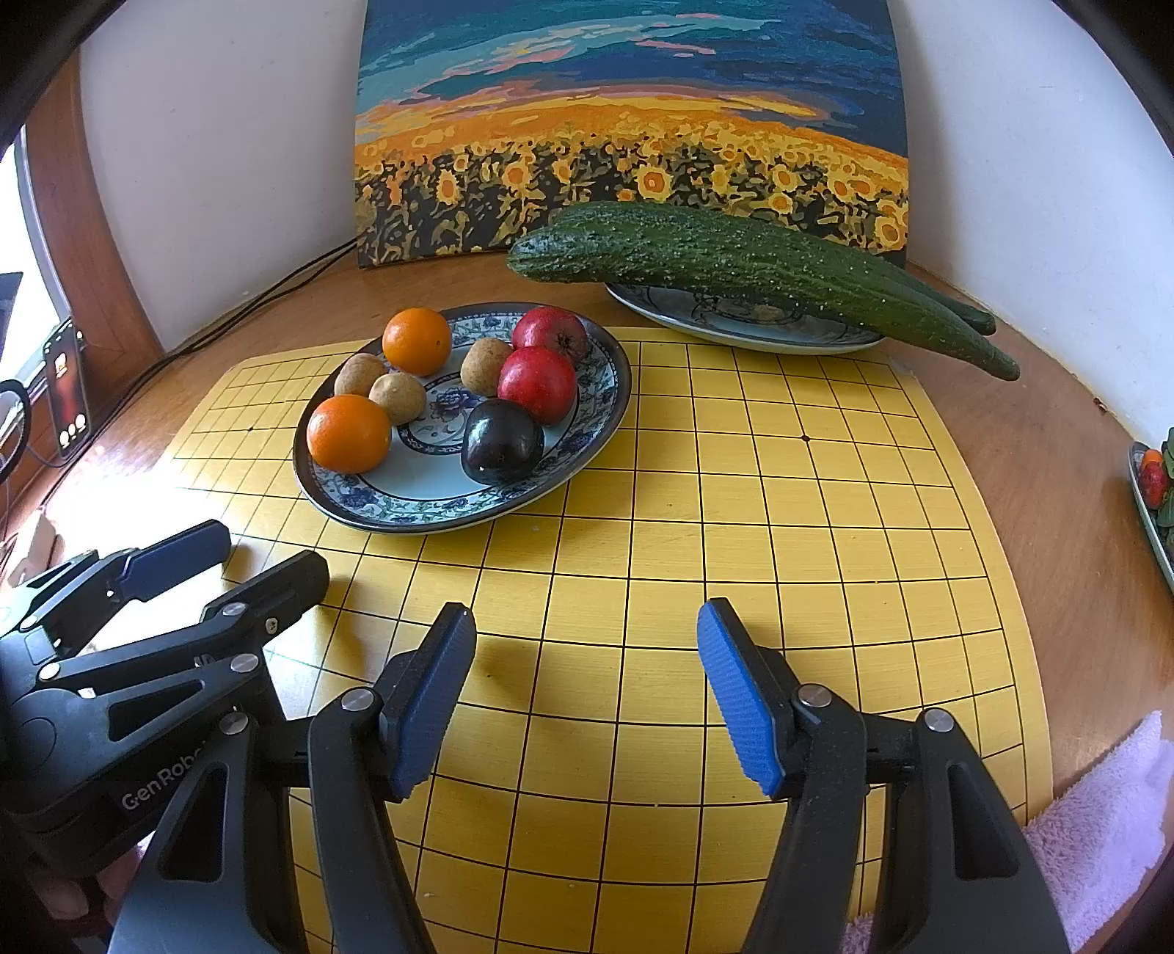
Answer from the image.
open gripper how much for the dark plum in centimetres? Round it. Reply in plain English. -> It measures about 3cm.
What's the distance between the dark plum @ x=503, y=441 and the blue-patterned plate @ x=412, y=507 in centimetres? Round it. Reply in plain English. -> I'd say 4cm.
